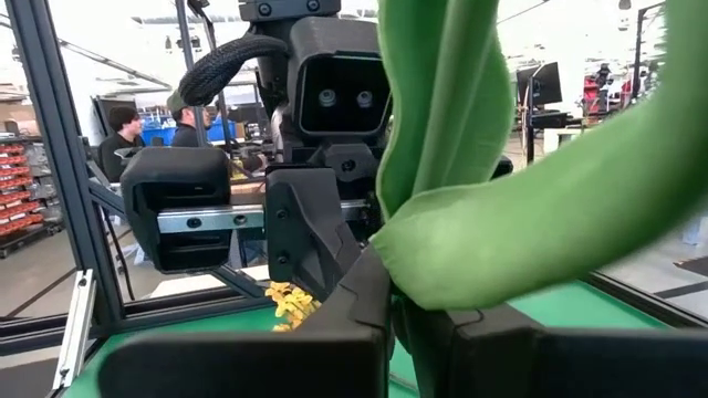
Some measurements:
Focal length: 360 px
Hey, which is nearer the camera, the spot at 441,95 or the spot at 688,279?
The spot at 441,95
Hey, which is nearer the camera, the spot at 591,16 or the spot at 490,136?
The spot at 490,136
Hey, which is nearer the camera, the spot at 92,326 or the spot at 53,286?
The spot at 92,326
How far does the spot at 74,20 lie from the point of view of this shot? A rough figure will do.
3.9 m
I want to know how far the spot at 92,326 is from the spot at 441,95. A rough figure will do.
0.7 m
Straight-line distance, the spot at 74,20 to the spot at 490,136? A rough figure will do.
5.3 m
